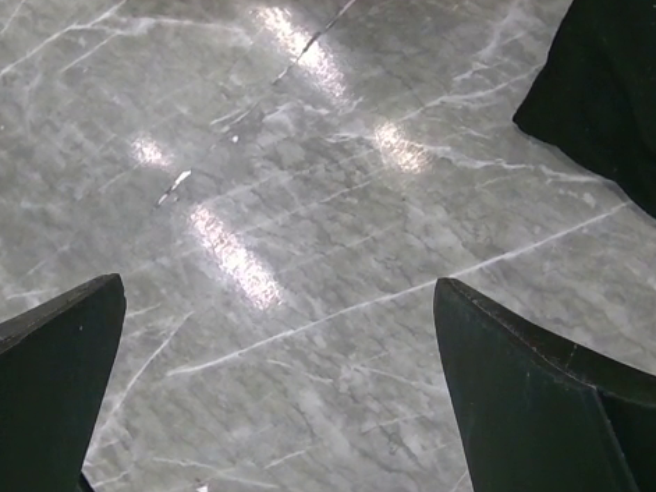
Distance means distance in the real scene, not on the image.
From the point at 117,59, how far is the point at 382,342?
0.289 metres

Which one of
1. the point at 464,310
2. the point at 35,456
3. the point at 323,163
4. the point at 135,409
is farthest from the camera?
the point at 135,409

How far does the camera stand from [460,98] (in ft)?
1.149

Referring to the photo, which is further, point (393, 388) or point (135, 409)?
point (135, 409)

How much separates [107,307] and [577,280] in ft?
0.928

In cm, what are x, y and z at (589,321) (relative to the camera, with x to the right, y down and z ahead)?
(15.3, 4.4, 33.1)

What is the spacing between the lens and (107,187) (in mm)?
405

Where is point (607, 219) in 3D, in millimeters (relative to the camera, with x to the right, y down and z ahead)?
(164, -16, 330)

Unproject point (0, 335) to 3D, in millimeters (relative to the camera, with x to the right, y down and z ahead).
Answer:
(-60, 16, 96)

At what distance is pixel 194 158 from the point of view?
39.0 cm

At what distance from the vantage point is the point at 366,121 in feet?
1.192

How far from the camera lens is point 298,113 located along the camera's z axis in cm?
37.4

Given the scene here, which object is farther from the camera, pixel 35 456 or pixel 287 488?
pixel 287 488

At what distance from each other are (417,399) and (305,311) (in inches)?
3.53

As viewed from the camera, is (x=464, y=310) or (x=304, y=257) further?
(x=304, y=257)

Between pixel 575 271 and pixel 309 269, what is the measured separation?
0.535 feet

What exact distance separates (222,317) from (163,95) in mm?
170

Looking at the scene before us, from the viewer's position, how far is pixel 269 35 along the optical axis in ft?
1.247

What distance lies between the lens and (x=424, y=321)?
1.154 ft

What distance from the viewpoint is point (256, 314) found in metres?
0.376

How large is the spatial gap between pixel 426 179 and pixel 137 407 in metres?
0.261

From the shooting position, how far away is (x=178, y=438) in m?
0.387

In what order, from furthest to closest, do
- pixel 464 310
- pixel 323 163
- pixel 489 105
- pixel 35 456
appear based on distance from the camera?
pixel 323 163 → pixel 489 105 → pixel 464 310 → pixel 35 456
